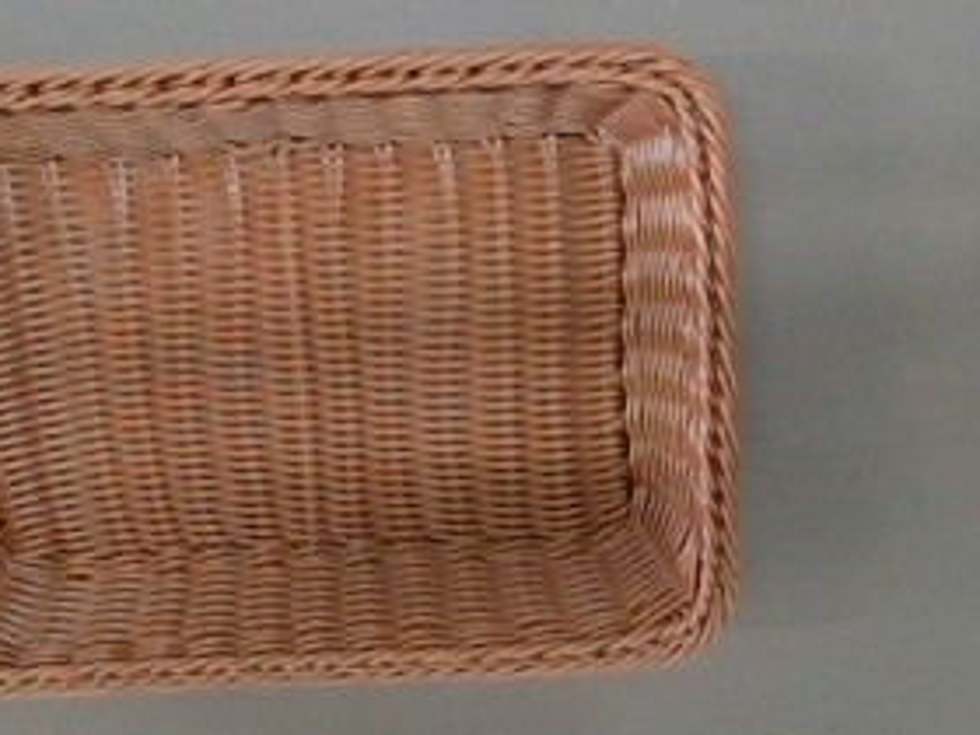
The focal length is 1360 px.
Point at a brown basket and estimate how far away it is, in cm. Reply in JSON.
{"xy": [264, 369], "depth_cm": 56.6}
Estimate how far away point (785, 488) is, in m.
0.58
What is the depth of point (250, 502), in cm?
57.8
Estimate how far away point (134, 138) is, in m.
0.52
